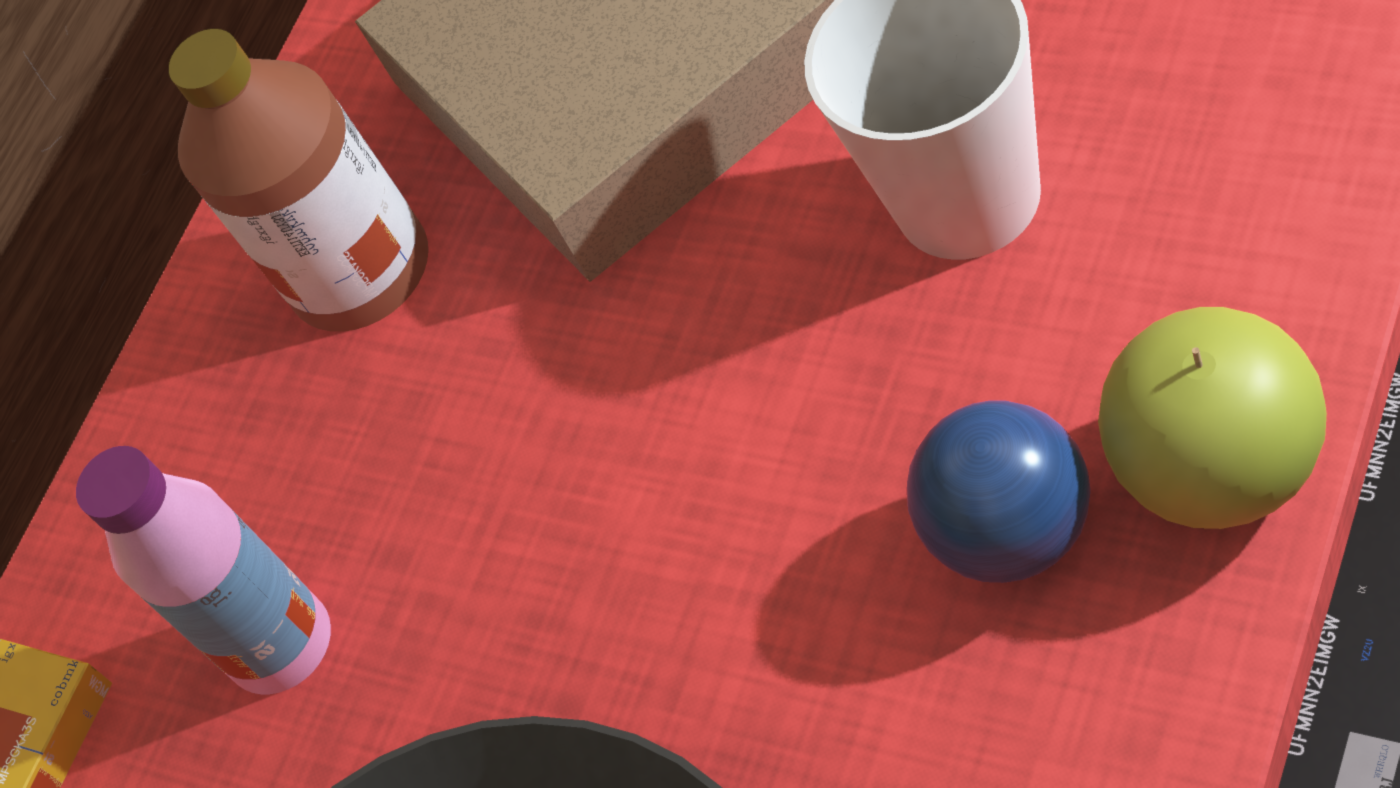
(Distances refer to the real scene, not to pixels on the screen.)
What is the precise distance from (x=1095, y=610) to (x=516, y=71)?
0.355m

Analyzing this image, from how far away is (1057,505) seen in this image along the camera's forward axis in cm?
86.9

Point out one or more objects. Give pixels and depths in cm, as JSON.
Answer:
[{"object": "ball", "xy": [998, 491], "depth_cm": 86.3}, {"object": "cup", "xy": [927, 86], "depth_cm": 99.8}]

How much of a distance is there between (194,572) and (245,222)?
170mm

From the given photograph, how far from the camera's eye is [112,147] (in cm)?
142.5

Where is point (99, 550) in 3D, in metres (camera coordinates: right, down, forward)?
(-0.262, 0.068, 1.052)

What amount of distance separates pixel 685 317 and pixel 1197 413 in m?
0.256

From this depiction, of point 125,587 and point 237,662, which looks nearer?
point 237,662

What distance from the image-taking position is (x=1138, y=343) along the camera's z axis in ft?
2.868

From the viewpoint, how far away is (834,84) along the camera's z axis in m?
0.959

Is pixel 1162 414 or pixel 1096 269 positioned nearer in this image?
pixel 1162 414

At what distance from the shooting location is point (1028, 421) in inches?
34.55

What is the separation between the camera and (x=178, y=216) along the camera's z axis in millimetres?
1491

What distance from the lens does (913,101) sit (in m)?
1.002

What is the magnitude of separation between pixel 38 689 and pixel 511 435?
0.221m

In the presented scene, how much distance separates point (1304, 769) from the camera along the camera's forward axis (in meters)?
1.634

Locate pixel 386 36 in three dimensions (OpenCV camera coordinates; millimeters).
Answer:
(-142, -162, 1091)
